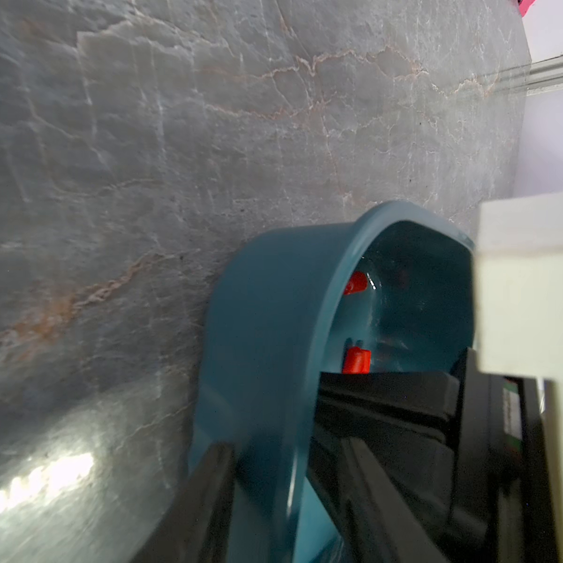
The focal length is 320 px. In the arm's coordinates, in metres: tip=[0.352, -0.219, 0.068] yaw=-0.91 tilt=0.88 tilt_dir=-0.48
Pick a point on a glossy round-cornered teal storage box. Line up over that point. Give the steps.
Glossy round-cornered teal storage box: pixel (285, 321)
Spot straight below the gripper: (215, 414)
Gap right in the image ≈ 0.002 m
Gap up in the image ≈ 0.039 m
Image right, in the arm's axes = (cos(yaw), sin(yaw)) = (cos(-0.91), sin(-0.91)) = (0.614, -0.790)
Image up, in the arm's axes = (-sin(yaw), cos(yaw)) = (0.790, 0.614)
Move = gap right × image right + gap up × image up = 0.002 × (0.614, -0.790) + 0.039 × (0.790, 0.614) = (0.032, 0.022) m
Target = tip + move = (0.352, -0.219) + (0.032, 0.022) = (0.384, -0.197) m
Distance to move = √(0.032² + 0.022²) = 0.039 m
Lined up already (within 0.02 m)? 0.039 ≥ 0.02, so no
